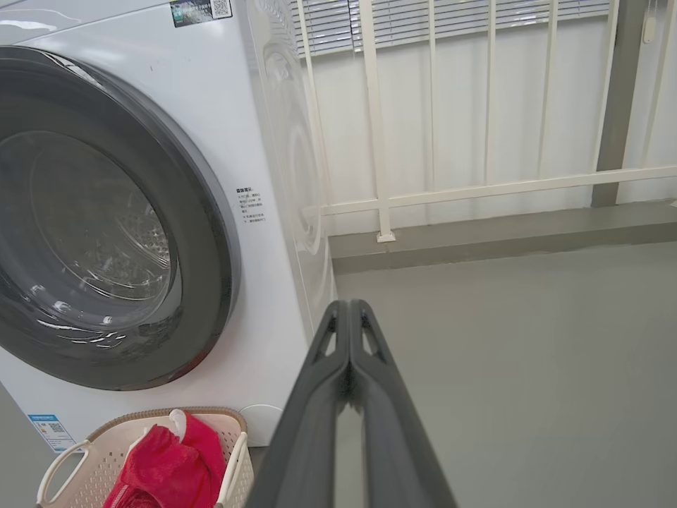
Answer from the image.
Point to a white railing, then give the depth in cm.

column 485, row 191, 135.2 cm

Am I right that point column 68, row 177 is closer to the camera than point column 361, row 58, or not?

yes

